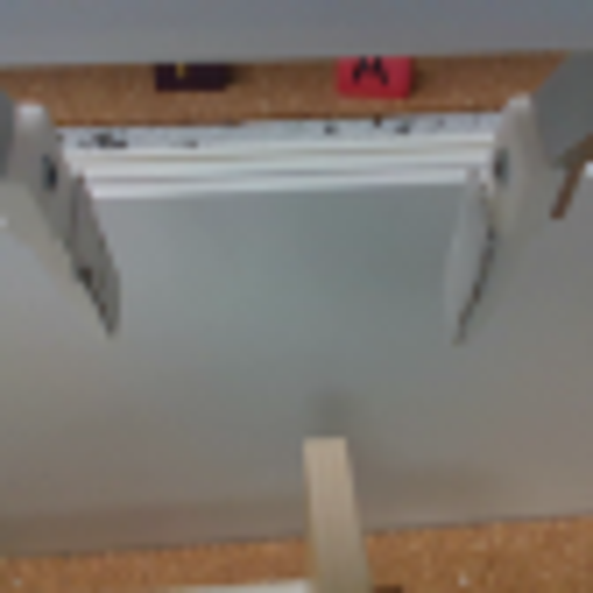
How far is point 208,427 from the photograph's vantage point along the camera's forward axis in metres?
0.392

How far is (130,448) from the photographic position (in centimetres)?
39.8

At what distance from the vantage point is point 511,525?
1.482 ft

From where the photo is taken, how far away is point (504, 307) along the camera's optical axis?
14.07 inches

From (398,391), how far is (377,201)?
0.113m

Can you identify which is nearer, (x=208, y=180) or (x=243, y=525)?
(x=208, y=180)

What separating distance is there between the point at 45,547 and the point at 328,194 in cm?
27.7

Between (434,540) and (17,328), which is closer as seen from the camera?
(17,328)

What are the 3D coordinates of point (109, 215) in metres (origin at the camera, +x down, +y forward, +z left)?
(-0.035, 0.315, 0.082)

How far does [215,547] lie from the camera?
444mm

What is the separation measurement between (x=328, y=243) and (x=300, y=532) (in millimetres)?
200

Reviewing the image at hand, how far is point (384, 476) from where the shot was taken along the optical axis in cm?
42.5

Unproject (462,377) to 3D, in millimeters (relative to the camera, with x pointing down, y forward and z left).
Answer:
(42, 383, -82)

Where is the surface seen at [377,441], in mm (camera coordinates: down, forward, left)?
(79, 407, -41)

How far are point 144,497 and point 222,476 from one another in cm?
4.7

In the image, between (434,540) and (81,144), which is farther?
(434,540)

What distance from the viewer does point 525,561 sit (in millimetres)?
434

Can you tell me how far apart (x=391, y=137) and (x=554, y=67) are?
11.2 cm

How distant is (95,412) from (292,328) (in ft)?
0.371

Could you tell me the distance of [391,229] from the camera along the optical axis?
1.077 feet

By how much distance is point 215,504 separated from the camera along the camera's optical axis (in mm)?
429
